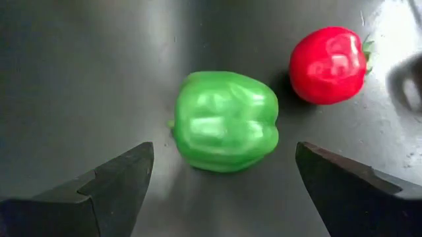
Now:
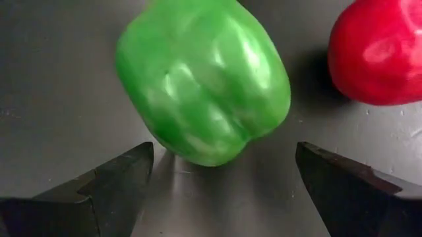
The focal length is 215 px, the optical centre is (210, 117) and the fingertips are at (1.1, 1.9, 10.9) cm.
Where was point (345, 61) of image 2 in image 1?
[298, 77]
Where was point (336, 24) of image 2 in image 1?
[292, 54]
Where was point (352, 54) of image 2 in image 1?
[302, 73]
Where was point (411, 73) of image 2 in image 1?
[334, 81]
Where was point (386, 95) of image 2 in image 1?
[325, 96]
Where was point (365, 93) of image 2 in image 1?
[313, 95]
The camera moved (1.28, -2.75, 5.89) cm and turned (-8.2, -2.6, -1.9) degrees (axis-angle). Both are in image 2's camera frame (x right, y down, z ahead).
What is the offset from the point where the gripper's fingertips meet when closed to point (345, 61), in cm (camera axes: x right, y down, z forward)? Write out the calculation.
Same point in image 1: (298, 77)
Lens distortion: small
With the camera's turn undone = (298, 77) rotated by (8.2, 2.6, 1.9) degrees = (315, 46)
Parallax in x = 315 - 345 = -30 px
Pixels from centre = 315 - 210 = 105 px
Depth = (focal length · move right - pixels from centre · move ahead) / parallax = (215 · 1.28 - 105 · 5.89) / (-30) = (275.2 - 618.45) / (-30) = -343.25 / (-30) = 11.4 cm
Right of the camera = (x - centre x) · depth / focal length = (345 - 210) · 11.4 / 215 = 7.2 cm
Down from the camera = (y - centre y) · depth / focal length = (61 - 117) · 11.4 / 215 = -3.0 cm
From the fingertips = (right, down, depth) - fingertips = (7.2, -3.0, 11.4) - (1.1, 1.9, 10.9) = (6.1, -4.9, 0.5) cm
Would closing now pinch that exact spot? no
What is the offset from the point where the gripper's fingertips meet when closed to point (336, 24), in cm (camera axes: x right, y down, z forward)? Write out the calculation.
Same point in image 1: (292, 54)
Lens distortion: small
With the camera's turn undone = (292, 54) rotated by (8.2, 2.6, 1.9) degrees = (311, 20)
Parallax in x = 311 - 336 = -25 px
Pixels from centre = 311 - 210 = 101 px
Depth = (focal length · move right - pixels from centre · move ahead) / parallax = (215 · 1.28 - 101 · 5.89) / (-25) = (275.2 - 594.89) / (-25) = -319.69 / (-25) = 12.8 cm
Right of the camera = (x - centre x) · depth / focal length = (336 - 210) · 12.8 / 215 = 7.5 cm
Down from the camera = (y - centre y) · depth / focal length = (24 - 117) · 12.8 / 215 = -5.5 cm
From the fingertips = (right, down, depth) - fingertips = (7.5, -5.5, 12.8) - (1.1, 1.9, 10.9) = (6.4, -7.4, 1.9) cm
Would closing now pinch that exact spot? no
